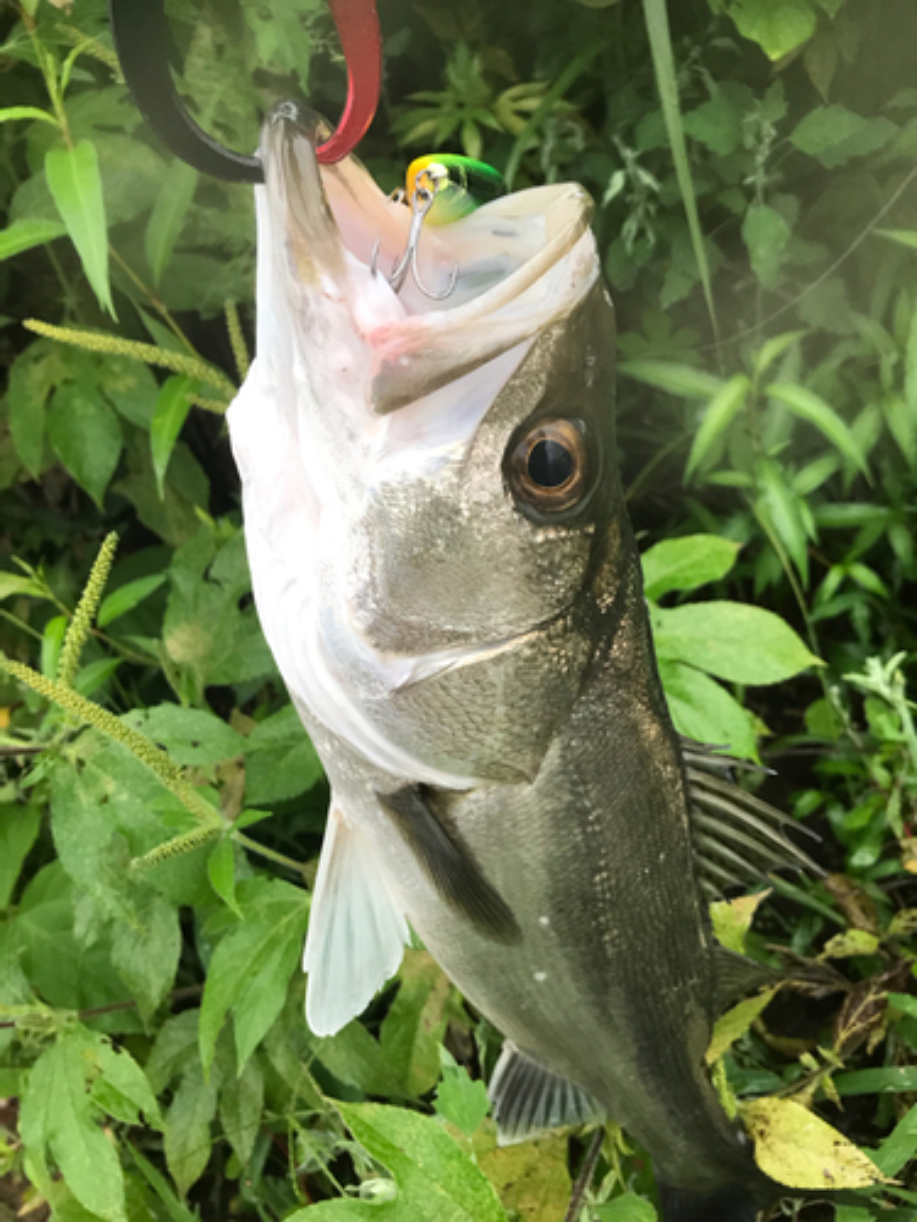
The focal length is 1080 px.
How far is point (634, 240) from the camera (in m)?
0.53
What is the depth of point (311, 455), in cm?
26.1
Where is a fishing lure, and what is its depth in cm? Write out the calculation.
Location: (438, 206)
Edges: (394, 289), (468, 157)
Apparent size = √((468 − 394)² + (289 − 157)²) = 151 px
Real size ≈ 3.5 cm
Distance from the camera = focal length × real size ÷ apparent size = 1080 × 3.5 ÷ 151 = 25.0 cm
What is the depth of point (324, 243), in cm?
23.8
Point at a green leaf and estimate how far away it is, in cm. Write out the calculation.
Location: (253, 966)
Edges: (206, 1069), (284, 883)
Apparent size = √((284 − 206)² + (1069 − 883)²) = 202 px
Real size ≈ 7.5 cm
Distance from the camera = focal length × real size ÷ apparent size = 1080 × 7.5 ÷ 202 = 40.1 cm
